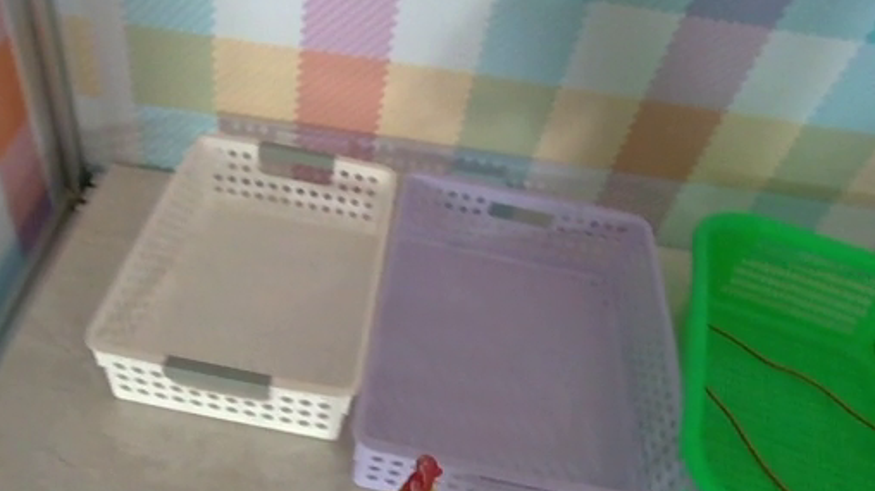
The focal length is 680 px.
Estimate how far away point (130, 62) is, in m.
0.689
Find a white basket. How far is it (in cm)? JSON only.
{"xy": [233, 316], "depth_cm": 63.4}
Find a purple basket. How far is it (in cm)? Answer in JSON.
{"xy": [524, 367], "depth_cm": 63.9}
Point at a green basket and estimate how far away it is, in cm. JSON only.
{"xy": [815, 304], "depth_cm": 70.3}
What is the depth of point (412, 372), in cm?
61.8
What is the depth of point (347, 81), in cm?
69.1
